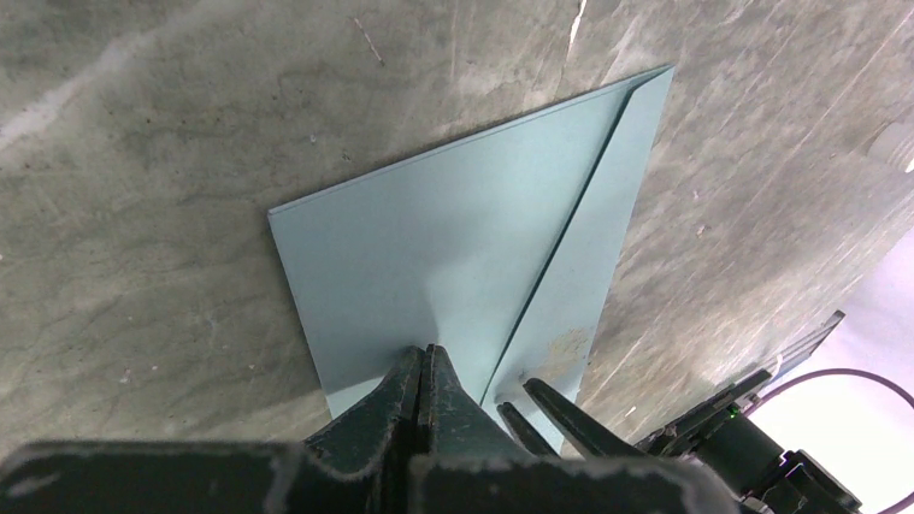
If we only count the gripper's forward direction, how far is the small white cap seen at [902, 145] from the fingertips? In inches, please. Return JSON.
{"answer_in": 5.9}

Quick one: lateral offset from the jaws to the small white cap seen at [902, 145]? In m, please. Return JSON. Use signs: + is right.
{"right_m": 0.243}

